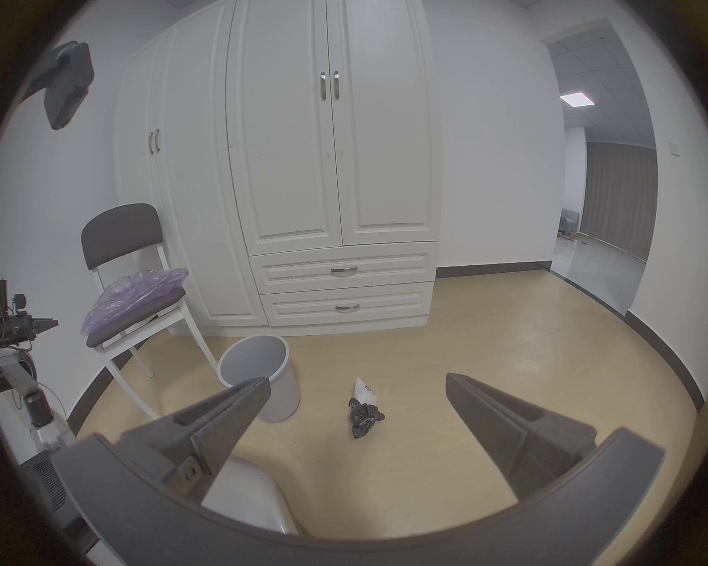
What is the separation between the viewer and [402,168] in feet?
2.033

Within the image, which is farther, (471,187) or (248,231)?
(471,187)

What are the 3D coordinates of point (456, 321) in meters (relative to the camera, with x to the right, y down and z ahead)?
(0.560, 0.206, 0.961)

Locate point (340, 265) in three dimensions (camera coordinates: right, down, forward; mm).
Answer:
(-55, -76, 772)

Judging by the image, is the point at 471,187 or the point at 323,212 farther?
the point at 471,187

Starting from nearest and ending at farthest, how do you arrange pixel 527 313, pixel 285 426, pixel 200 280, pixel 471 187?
pixel 285 426, pixel 200 280, pixel 527 313, pixel 471 187

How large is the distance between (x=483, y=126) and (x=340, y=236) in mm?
1355

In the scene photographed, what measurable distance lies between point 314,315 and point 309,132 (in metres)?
0.749

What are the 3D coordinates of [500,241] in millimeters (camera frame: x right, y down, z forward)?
(1215, -354, 1333)

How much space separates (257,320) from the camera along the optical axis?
883mm

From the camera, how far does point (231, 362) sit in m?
0.529

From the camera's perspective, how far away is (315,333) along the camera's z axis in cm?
93.8

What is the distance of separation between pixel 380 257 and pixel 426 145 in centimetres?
46.9

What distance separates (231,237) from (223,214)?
0.334 feet

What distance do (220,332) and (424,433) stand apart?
1.076 metres

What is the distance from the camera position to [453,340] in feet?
2.746

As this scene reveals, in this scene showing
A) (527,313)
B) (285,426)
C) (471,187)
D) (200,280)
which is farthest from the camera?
(471,187)

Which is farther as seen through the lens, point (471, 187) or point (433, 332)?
point (471, 187)

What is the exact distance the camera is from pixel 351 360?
2.592ft

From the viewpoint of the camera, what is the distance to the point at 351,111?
52.2cm

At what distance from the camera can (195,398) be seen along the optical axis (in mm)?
575

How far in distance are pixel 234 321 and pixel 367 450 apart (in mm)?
838

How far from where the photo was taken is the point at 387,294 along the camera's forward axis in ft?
2.777
